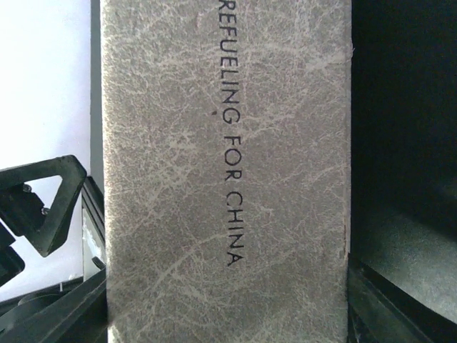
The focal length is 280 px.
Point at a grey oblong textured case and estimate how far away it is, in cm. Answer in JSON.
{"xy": [227, 93], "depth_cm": 6.9}
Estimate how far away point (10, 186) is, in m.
0.17
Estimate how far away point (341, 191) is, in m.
0.07
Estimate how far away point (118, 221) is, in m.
0.07
